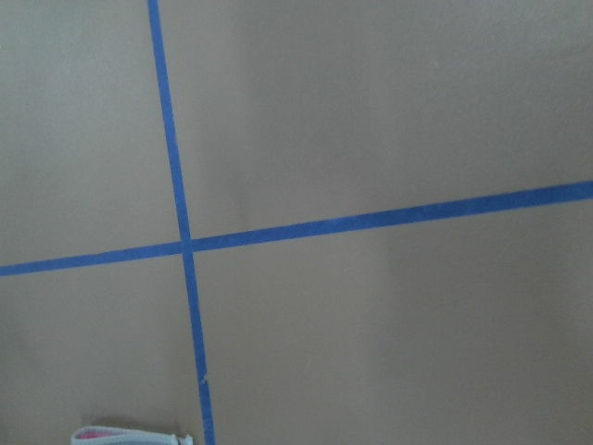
Can you estimate how far the surface at column 112, row 223 is from the surface at column 243, row 265?
Options: 13 cm | 6 cm
13 cm
Can you estimate how far the surface at column 453, row 41 is from the surface at column 470, row 89?
Options: 3 cm | 7 cm | 2 cm
3 cm
Can you estimate how far the surface at column 288, row 158 is from the surface at column 465, row 126?
Options: 12 cm | 7 cm | 4 cm | 3 cm
12 cm
Find out if the surface at column 398, row 325 is farther than 10 cm from the camera
Options: Yes | No
Yes
Is the surface at column 453, row 41 nearer to the camera than the surface at column 288, row 158, or the other way round?
Options: the surface at column 453, row 41 | the surface at column 288, row 158
the surface at column 453, row 41
How far is the surface at column 243, row 265 from where the picture was taken?
Options: 51 cm | 82 cm | 132 cm | 32 cm
32 cm
How far is the surface at column 465, row 126 from where the picture was taken?
Options: 6 cm | 16 cm | 26 cm | 10 cm
26 cm
